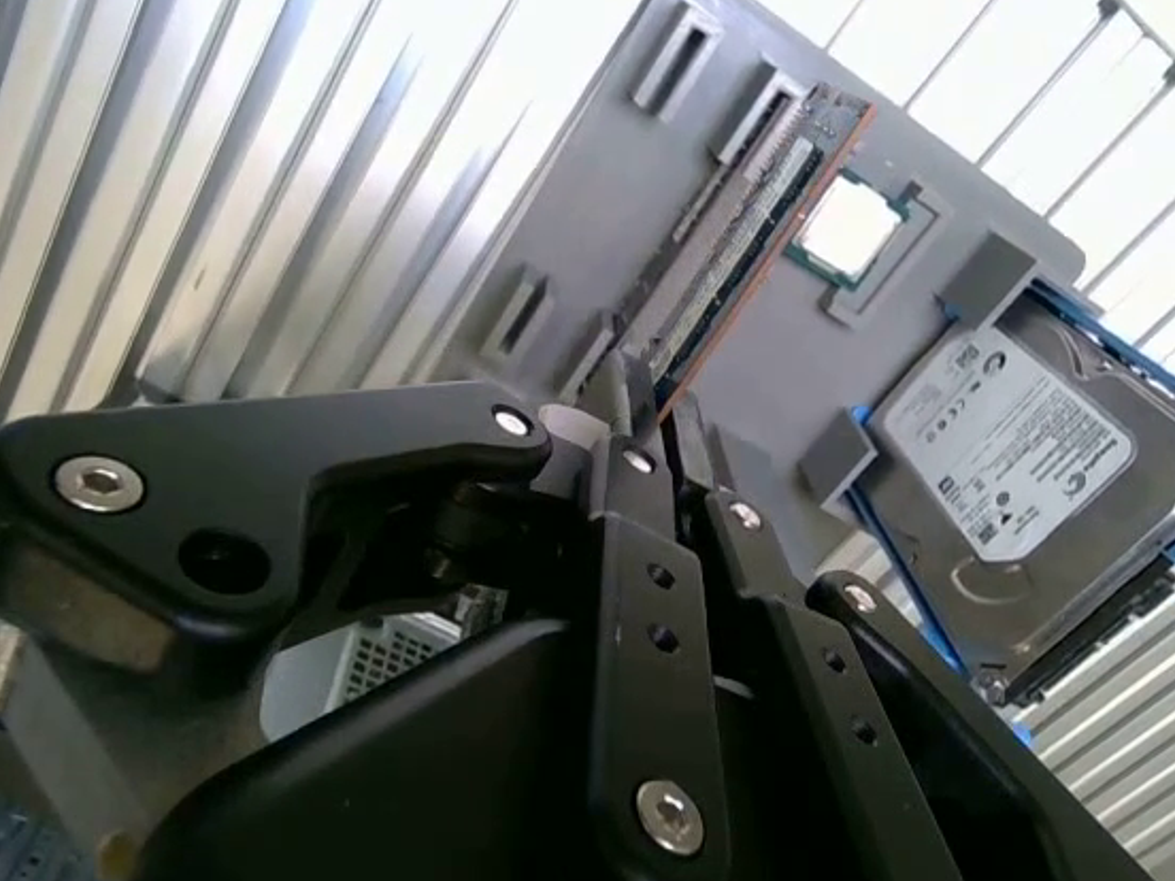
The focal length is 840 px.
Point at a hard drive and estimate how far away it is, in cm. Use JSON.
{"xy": [1037, 481], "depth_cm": 27.3}
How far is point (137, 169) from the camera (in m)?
0.32
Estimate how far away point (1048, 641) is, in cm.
24.9
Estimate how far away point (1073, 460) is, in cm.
26.5
